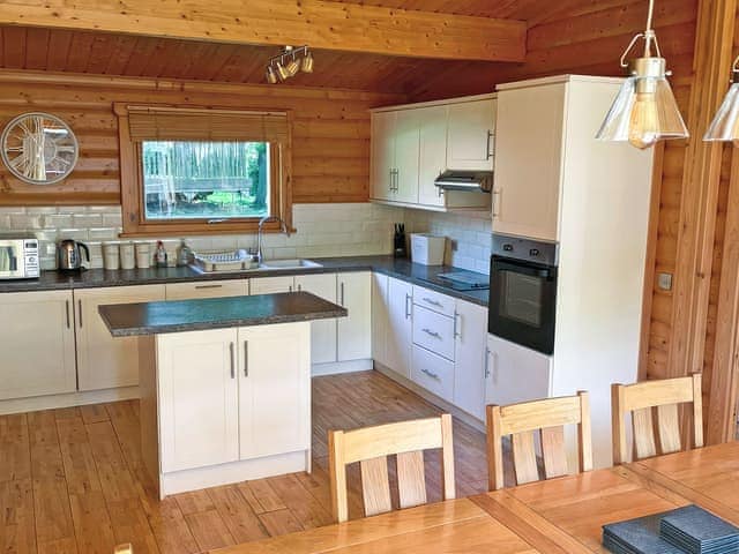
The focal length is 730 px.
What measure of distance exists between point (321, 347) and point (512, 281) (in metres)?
2.04

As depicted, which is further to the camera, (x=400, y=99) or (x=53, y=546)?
(x=400, y=99)

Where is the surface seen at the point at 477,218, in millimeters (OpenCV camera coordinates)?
(786, -425, 5285)

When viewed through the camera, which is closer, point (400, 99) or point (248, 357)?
point (248, 357)

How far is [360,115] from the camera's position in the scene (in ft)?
20.1

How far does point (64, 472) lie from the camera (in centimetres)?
392

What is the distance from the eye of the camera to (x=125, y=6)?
380cm

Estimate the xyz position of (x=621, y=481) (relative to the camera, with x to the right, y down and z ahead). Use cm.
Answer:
(74, 60, 212)

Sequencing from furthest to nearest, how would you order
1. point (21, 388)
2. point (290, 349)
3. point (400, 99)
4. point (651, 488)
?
point (400, 99), point (21, 388), point (290, 349), point (651, 488)

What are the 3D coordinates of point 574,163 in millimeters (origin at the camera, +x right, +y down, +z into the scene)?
(1015, -563, 3592)

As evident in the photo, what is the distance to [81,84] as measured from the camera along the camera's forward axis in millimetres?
5133

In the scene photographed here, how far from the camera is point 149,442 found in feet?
12.4

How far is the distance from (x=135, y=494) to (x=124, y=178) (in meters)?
2.58

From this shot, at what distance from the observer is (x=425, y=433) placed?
2082 mm

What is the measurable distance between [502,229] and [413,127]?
5.44ft

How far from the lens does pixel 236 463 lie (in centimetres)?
381

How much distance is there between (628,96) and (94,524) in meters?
2.97

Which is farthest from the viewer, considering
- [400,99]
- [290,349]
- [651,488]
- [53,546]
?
[400,99]

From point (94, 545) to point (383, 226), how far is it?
384 centimetres

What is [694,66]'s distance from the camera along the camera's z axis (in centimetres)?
344

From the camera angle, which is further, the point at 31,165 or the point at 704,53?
the point at 31,165

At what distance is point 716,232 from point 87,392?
403cm

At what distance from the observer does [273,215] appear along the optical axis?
597 cm
